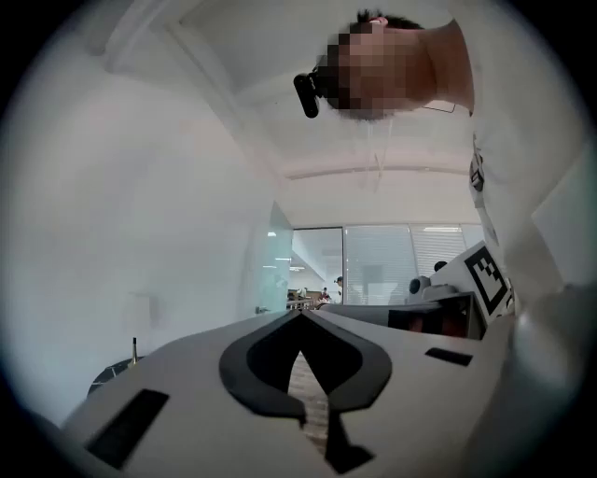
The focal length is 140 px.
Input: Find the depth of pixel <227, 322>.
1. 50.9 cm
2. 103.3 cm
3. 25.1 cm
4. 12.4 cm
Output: 2.
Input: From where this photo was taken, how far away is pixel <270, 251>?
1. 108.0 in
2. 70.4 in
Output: 2.
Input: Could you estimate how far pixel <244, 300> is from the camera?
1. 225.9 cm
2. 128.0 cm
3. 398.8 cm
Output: 2.
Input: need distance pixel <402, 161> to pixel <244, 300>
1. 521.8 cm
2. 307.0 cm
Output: 2.
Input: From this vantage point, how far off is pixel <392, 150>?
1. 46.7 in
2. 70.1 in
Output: 2.
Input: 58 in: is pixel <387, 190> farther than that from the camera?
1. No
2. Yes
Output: 2.
